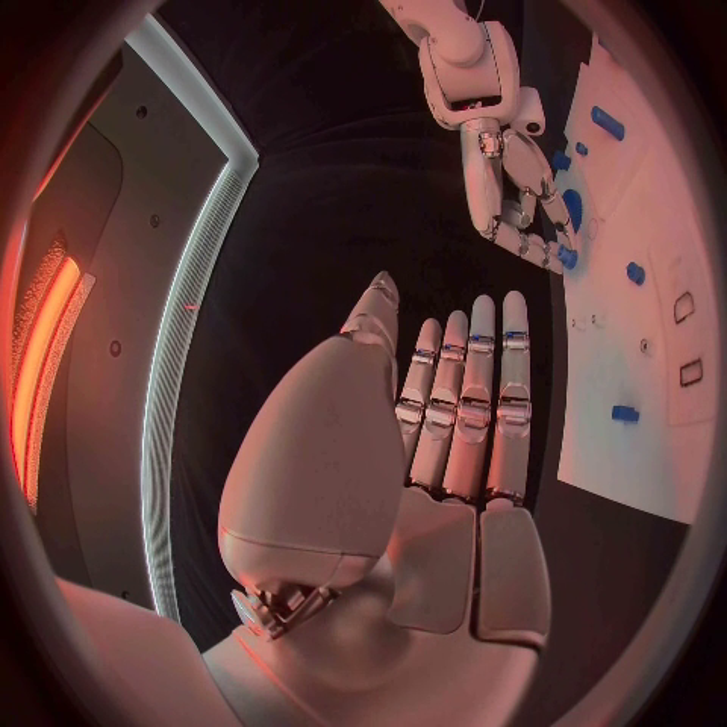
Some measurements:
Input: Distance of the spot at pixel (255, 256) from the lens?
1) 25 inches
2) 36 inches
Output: 2) 36 inches
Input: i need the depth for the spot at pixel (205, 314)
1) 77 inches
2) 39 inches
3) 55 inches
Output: 2) 39 inches
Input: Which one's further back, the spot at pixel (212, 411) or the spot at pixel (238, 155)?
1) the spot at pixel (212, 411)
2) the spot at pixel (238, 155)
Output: 2) the spot at pixel (238, 155)
